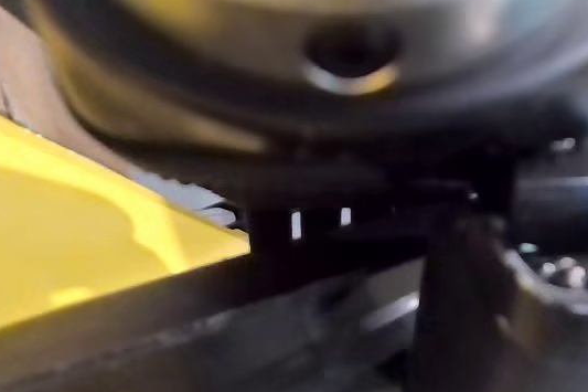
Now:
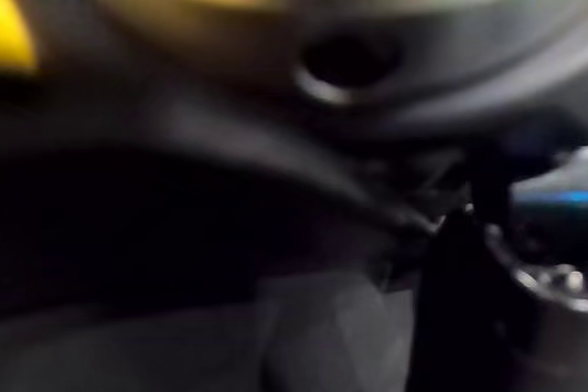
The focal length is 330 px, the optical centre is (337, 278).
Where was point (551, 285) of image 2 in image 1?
on the gripper
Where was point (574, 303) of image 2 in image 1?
on the gripper
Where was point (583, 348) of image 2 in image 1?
on the gripper
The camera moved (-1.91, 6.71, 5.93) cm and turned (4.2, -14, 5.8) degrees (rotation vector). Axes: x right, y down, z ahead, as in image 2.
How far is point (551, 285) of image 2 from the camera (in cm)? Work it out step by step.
Match in image 1: it moves with the camera, so can't triangulate
Depth: about 4.2 cm
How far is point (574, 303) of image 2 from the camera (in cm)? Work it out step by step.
Match in image 1: it moves with the camera, so can't triangulate
Depth: about 4.0 cm
